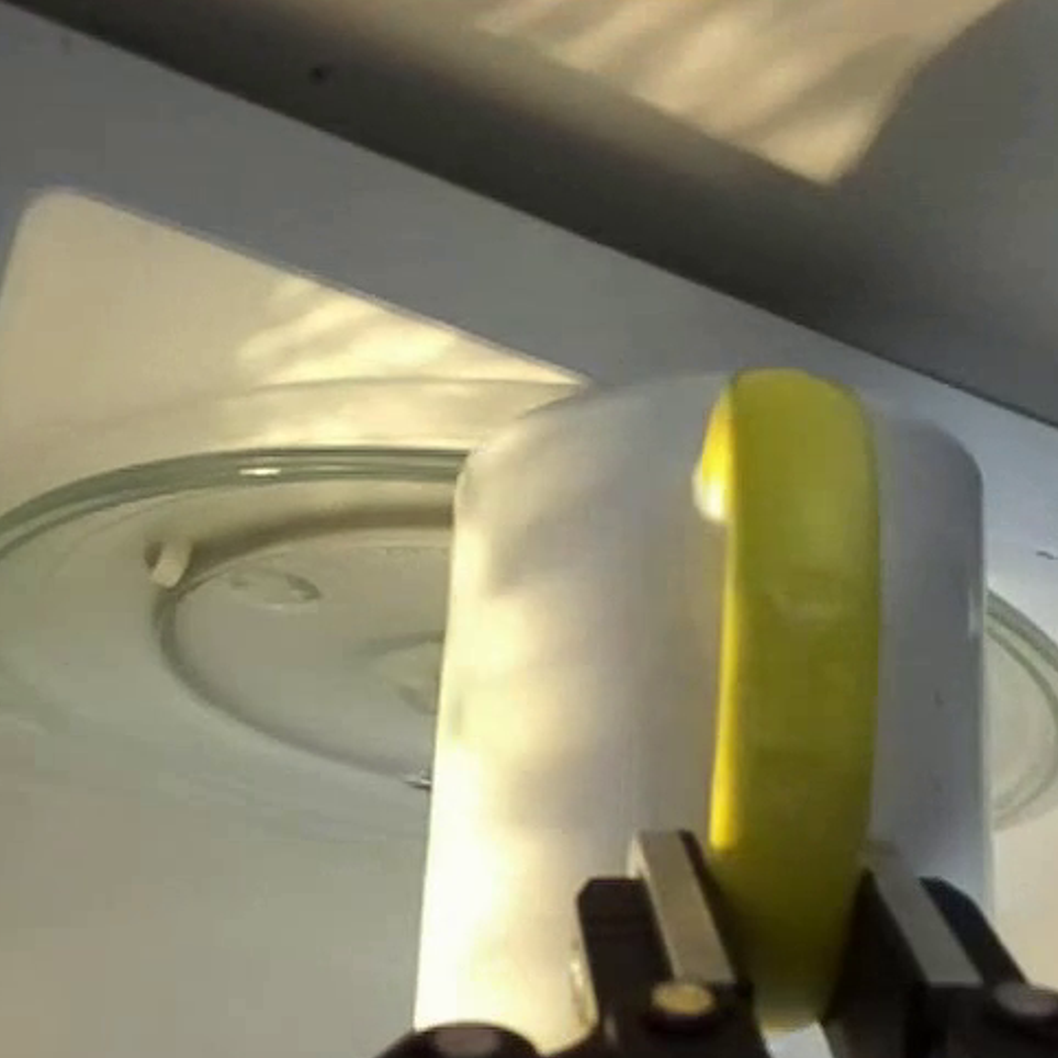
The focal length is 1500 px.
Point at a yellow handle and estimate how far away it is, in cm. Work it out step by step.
Pixel: (789, 481)
Opposite edges: (785, 371), (798, 1025)
Span in pixels = sqrt((798 - 785)**2 + (1025 - 371)**2) = 654 px
True span ~ 7.2 cm
Depth = focal length * true span / span in pixels = 1500 * 7.2 / 654 = 16.5 cm
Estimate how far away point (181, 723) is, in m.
0.421
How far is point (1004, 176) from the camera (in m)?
0.250
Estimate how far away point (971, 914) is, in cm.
15.1
